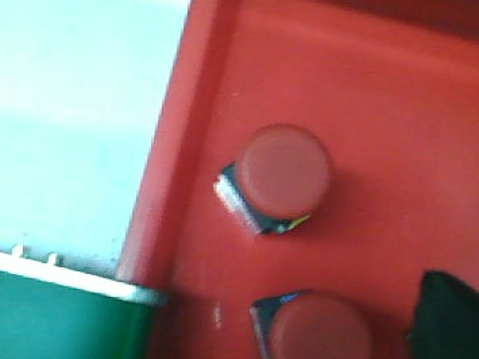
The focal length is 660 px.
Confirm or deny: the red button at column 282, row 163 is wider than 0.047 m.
no
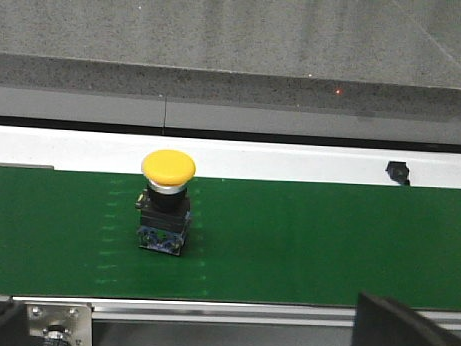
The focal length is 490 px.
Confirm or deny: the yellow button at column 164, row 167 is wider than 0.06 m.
no
